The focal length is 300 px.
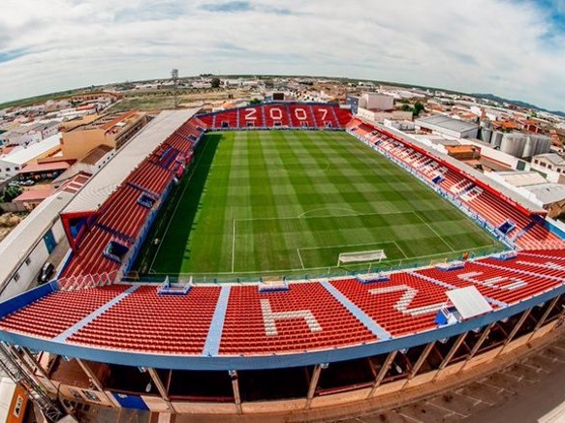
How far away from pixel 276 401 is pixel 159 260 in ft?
45.6

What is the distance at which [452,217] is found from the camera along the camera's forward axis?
30011 millimetres

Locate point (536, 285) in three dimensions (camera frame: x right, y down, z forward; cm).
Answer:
(1384, 400, 1604)

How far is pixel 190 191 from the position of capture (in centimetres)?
3419

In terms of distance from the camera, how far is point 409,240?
25869mm

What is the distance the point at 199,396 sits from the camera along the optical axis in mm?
13184

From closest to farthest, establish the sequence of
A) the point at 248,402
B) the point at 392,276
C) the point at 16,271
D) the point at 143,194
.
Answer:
the point at 248,402
the point at 16,271
the point at 392,276
the point at 143,194

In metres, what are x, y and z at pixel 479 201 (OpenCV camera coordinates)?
(20.69, -1.03, 31.18)

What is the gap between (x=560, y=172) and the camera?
1720 inches

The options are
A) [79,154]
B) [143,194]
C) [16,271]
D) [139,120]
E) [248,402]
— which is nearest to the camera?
[248,402]

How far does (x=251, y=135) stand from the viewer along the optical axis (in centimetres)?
5684

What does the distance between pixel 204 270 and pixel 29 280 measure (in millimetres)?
9494

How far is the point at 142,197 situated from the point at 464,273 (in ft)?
89.4

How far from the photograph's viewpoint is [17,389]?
45.2 ft

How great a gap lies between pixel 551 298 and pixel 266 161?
3492 centimetres

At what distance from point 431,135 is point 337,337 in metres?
57.1

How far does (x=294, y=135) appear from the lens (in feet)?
189

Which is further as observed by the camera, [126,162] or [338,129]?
[338,129]

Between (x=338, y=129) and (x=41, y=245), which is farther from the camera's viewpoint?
(x=338, y=129)

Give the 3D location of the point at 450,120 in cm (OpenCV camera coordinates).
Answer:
(3772, -2050, 6694)

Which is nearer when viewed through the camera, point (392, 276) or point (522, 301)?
point (522, 301)

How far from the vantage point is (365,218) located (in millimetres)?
29100

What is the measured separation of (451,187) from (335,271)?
21.7m
